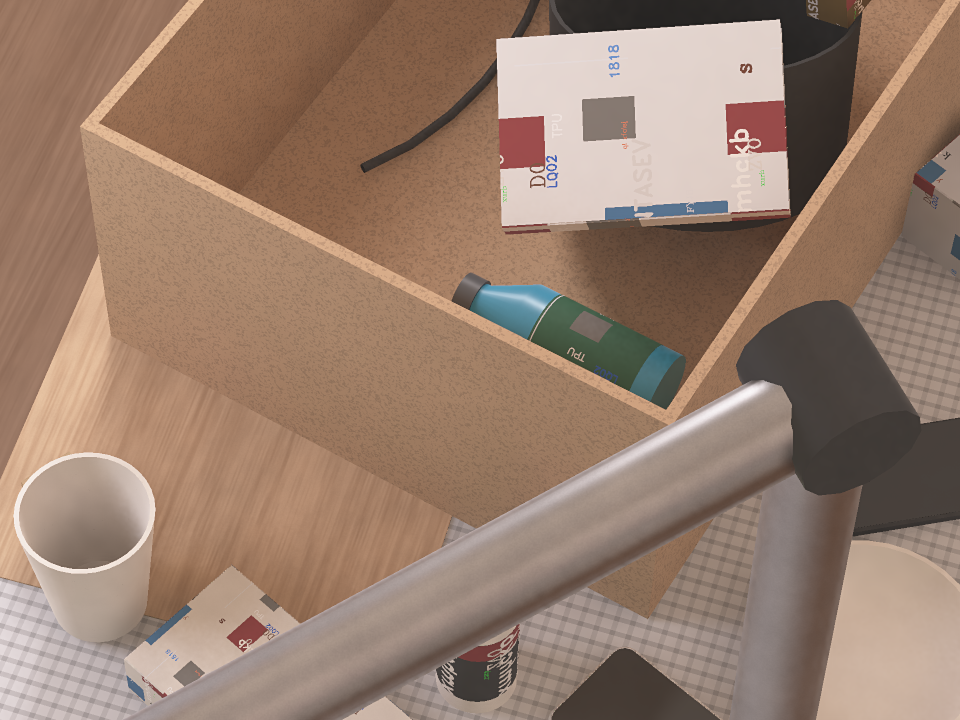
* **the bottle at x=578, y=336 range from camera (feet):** 6
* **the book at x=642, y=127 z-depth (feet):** 6
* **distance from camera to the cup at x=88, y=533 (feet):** 6
